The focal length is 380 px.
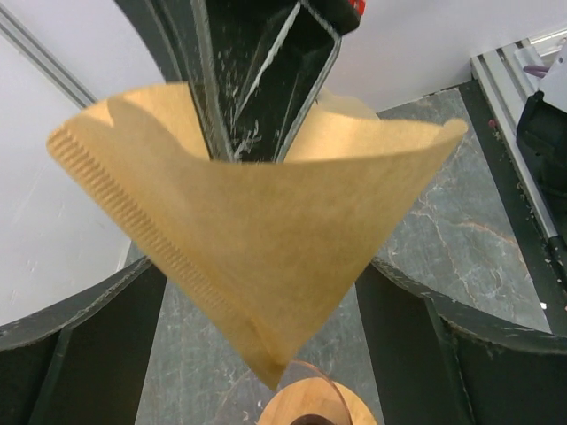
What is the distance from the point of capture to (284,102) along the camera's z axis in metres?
0.15

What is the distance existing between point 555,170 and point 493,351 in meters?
0.50

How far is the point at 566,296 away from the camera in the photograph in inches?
17.59

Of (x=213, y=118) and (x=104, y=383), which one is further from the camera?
(x=213, y=118)

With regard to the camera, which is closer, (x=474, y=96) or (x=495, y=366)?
(x=495, y=366)

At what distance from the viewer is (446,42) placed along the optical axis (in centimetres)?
68.0

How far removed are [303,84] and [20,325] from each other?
122mm

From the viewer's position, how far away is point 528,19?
0.65m

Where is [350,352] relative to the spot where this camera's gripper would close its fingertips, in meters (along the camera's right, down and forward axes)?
(0.096, 0.164, 0.354)

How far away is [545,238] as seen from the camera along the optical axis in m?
0.49

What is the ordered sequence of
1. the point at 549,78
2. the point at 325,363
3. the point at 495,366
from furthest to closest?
the point at 325,363 > the point at 549,78 > the point at 495,366

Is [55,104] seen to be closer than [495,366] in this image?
No

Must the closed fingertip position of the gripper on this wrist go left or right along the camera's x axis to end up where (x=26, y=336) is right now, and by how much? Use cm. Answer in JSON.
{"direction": "left", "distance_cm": 3.9}

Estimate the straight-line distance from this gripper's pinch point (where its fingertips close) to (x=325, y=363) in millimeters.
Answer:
409

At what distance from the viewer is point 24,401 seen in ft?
0.20

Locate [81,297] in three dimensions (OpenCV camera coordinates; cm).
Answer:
(-5.2, 2.2, 9.5)

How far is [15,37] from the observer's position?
661 millimetres

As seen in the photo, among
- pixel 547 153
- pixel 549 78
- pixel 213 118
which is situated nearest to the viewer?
pixel 213 118

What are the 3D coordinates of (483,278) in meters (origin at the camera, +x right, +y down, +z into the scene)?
(0.249, 0.082, 0.489)

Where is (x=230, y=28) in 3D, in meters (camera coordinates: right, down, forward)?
(-0.018, -0.062, 0.127)

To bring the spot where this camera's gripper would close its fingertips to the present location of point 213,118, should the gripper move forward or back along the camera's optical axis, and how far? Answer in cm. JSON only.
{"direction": "back", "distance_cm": 2.2}

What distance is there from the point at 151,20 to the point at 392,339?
12.7 cm

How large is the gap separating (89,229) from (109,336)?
0.74m

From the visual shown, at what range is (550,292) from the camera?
17.92 inches

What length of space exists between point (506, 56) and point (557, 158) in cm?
33.8

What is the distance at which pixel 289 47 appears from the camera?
14.8 cm

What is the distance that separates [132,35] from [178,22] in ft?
2.17
